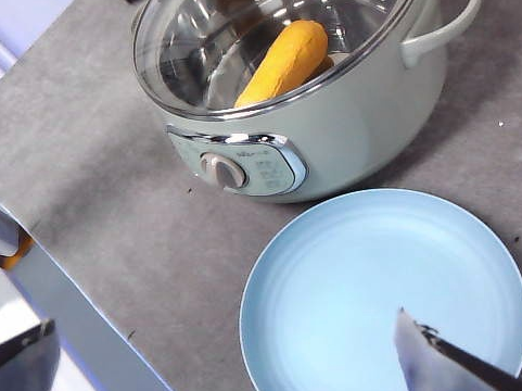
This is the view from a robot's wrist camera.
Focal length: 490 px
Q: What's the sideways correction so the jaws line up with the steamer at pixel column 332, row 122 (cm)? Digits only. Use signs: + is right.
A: +7.1
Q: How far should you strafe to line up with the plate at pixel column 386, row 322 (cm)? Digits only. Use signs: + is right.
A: +11.4
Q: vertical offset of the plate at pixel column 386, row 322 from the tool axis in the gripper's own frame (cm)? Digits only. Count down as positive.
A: +11.5
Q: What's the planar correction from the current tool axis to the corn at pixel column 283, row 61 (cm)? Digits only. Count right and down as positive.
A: (+4.5, -6.2)
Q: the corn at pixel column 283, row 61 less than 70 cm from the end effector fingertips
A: yep
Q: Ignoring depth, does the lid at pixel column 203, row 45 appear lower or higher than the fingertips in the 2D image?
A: higher
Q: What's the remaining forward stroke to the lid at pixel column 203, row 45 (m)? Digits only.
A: 0.391
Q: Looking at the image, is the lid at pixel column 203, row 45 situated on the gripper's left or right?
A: left
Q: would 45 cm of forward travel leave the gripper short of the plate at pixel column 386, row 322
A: nope
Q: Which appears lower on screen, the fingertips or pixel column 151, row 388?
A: pixel column 151, row 388
